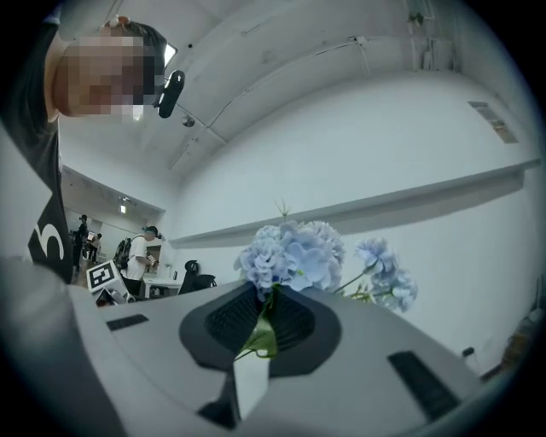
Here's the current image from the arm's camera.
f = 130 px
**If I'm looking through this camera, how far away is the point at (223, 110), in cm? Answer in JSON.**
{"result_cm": 135.8}

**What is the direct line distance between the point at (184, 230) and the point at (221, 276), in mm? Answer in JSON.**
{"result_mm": 1044}

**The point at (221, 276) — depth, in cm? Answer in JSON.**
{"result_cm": 124.1}

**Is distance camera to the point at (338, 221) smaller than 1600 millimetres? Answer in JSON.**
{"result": true}

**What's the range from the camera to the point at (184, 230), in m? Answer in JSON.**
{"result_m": 1.783}

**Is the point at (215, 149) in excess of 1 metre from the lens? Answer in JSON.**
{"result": true}

